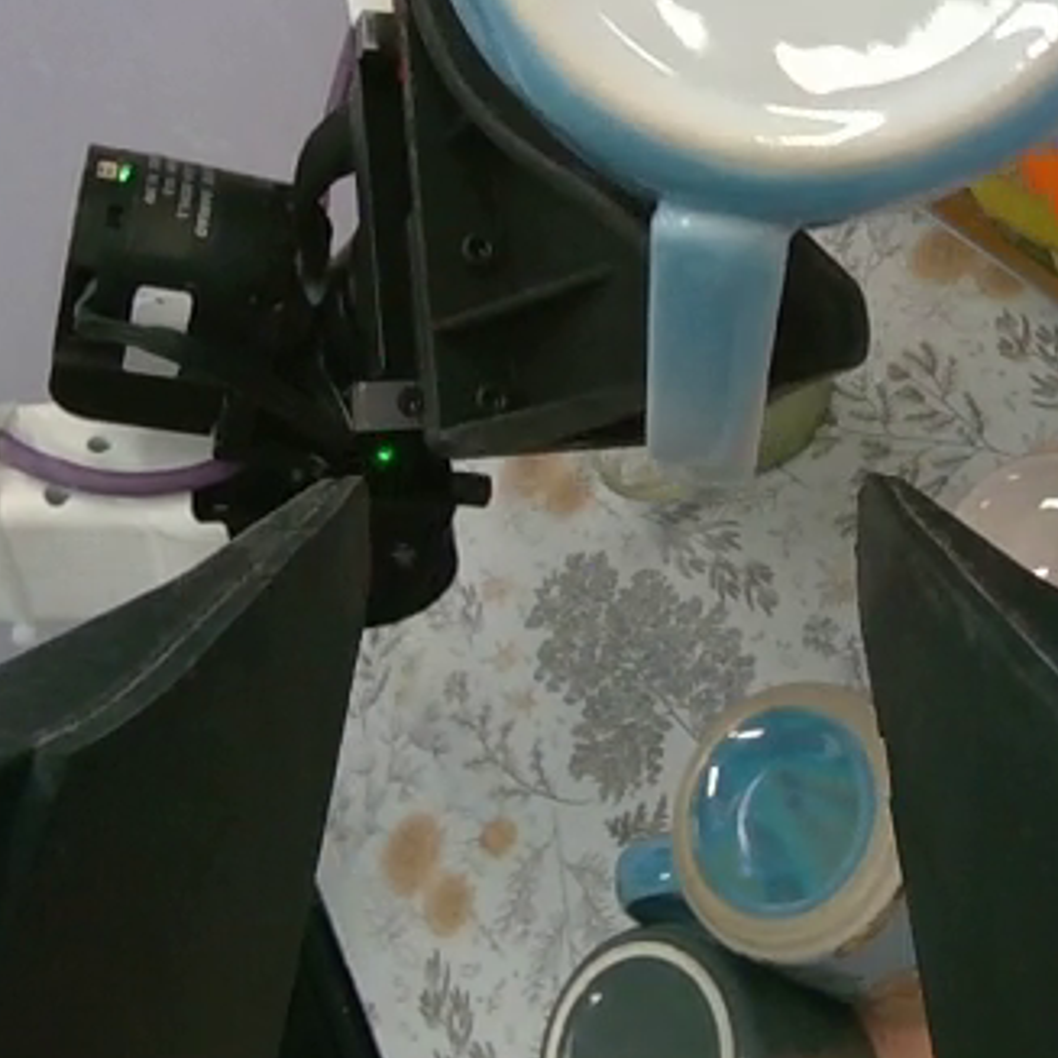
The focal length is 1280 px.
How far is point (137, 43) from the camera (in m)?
0.70
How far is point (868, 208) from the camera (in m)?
0.13
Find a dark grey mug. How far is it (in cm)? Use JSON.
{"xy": [668, 1024], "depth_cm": 39.6}
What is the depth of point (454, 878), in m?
0.61
